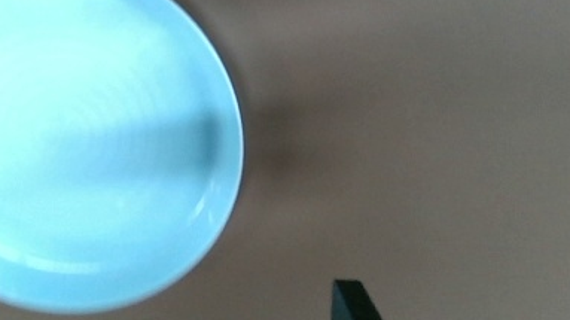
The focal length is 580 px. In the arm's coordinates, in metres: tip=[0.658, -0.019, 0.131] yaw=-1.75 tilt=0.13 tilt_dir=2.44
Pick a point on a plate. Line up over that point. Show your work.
Plate: at (55, 119)
Where the gripper would land: (198, 146)
Gap right in the image ≈ -0.072 m
Gap up in the image ≈ 0.012 m
Image right, in the arm's axes = (cos(yaw), sin(yaw)) = (cos(-1.75), sin(-1.75)) = (-0.178, -0.984)
Image up, in the arm's axes = (-sin(yaw), cos(yaw)) = (0.984, -0.178)
Move = gap right × image right + gap up × image up = -0.072 × (-0.178, -0.984) + 0.012 × (0.984, -0.178) = (0.025, 0.069) m
New position = tip + move = (0.658, -0.019) + (0.025, 0.069) = (0.683, 0.050) m
Length of the move = √(0.025² + 0.069²) = 0.073 m
Lined up to begin with (within 0.02 m)? 0.073 ≥ 0.02, so no
